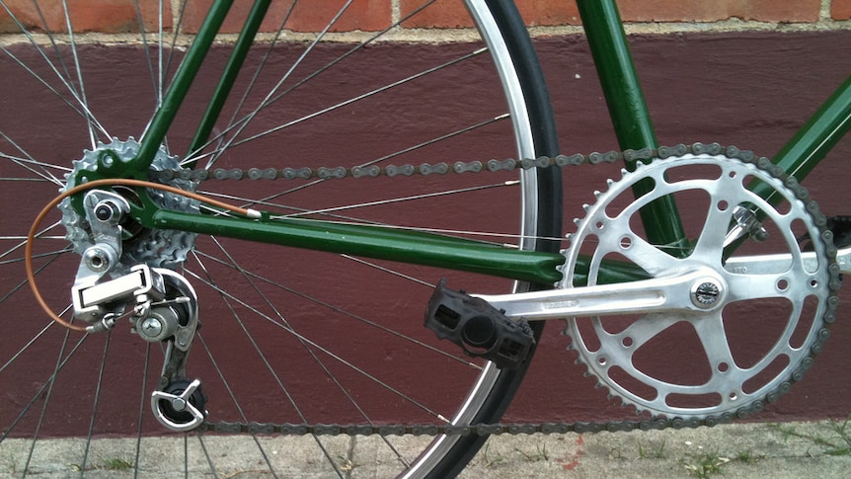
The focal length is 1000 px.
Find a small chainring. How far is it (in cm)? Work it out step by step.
Pixel: (751, 293)
Edges: (643, 410), (771, 165)
Size in the image = √((771 - 643)² + (410 - 165)²) = 276 px
Physical size ≈ 20.7 cm
Depth = focal length × physical size / size in the image = 1000 × 20.7 / 276 = 75.0 cm
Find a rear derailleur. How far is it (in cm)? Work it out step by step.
Pixel: (142, 306)
Edges: (85, 196), (199, 425)
Size in the image = √((199 - 85)² + (425 - 196)²) = 256 px
Physical size ≈ 18.8 cm
Depth = focal length × physical size / size in the image = 1000 × 18.8 / 256 = 73.4 cm
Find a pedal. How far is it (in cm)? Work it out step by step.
Pixel: (479, 328)
Edges: (428, 301), (528, 354)
Size in the image = √((528 - 428)² + (354 - 301)²) = 113 px
Physical size ≈ 8.2 cm
Depth = focal length × physical size / size in the image = 1000 × 8.2 / 113 = 72.6 cm
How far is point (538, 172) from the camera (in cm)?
74.9
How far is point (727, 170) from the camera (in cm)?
71.0
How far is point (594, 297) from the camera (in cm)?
72.7
